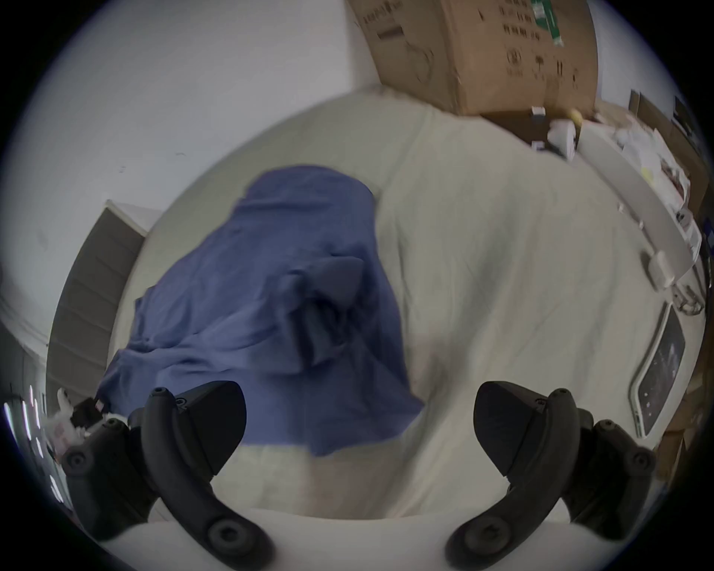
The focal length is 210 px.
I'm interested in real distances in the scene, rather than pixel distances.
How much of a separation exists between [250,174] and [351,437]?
0.537m

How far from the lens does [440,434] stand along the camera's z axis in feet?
0.376

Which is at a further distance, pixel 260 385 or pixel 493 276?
pixel 260 385

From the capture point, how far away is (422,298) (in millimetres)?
164

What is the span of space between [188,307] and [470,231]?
14.33 inches

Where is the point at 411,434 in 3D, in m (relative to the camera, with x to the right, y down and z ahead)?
(0.038, 0.104, 0.121)

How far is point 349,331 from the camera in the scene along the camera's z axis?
0.163 meters

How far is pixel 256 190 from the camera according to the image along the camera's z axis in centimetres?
26.7

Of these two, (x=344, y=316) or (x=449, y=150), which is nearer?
(x=344, y=316)

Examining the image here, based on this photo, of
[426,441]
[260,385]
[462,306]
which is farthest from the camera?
[260,385]

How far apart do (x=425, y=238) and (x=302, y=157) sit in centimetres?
31.7

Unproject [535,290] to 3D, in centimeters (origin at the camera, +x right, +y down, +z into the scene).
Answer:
(14.7, 0.4, 13.4)

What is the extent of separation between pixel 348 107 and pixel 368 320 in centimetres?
62.1

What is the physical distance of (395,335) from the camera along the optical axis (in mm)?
155

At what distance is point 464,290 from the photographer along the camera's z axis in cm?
15.5

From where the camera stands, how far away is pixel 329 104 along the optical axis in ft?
1.844

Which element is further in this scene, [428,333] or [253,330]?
[253,330]

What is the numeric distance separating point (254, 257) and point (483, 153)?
1.105 feet

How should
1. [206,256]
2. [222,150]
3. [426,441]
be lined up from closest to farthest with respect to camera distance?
[426,441]
[206,256]
[222,150]

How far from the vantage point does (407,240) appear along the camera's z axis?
0.193 m

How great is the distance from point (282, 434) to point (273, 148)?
609 millimetres

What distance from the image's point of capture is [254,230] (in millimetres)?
251

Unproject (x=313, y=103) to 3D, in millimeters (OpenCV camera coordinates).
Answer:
(-178, -743, 641)
